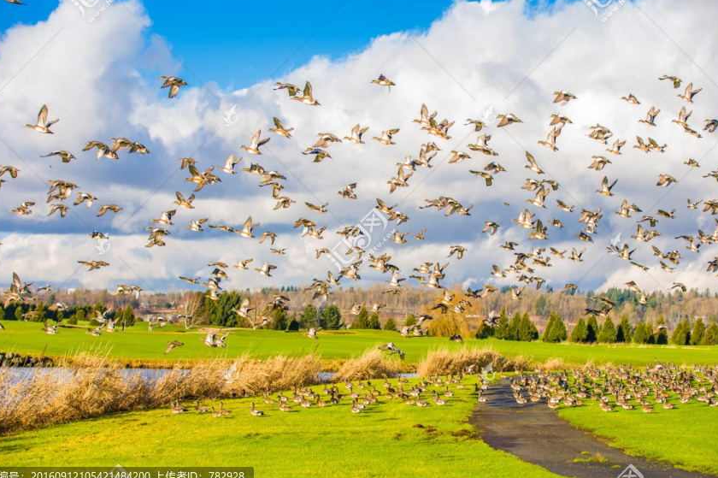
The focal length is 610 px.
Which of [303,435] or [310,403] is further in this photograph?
[310,403]

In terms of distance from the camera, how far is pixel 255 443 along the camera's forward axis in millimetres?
23997

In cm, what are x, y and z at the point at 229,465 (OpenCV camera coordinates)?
(-431, 753, 2024)

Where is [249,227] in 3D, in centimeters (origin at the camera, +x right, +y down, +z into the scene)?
(-463, -47, 2569)

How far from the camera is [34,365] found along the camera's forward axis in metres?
51.5

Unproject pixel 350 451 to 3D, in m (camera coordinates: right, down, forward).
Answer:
(-0.30, 7.85, 22.53)

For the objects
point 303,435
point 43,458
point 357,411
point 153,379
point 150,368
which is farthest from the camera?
point 150,368

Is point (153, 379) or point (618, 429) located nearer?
point (618, 429)

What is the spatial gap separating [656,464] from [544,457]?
11.7 ft

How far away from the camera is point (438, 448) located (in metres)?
23.1

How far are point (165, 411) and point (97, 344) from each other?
4065cm

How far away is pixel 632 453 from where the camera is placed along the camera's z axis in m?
21.8

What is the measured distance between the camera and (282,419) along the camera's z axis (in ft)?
95.6

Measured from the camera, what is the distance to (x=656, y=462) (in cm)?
2044

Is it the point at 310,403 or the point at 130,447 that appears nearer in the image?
the point at 130,447

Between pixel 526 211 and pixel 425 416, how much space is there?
36.6ft

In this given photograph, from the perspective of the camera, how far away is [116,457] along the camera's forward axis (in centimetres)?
2111

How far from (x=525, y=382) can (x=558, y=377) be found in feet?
8.71

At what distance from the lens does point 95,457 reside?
21014mm

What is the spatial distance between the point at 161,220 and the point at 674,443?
73.0 ft

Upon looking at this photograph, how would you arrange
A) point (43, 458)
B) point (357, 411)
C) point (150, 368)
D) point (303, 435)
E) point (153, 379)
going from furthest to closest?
point (150, 368), point (153, 379), point (357, 411), point (303, 435), point (43, 458)

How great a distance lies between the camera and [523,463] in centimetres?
2024

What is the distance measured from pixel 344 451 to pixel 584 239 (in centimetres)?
1534
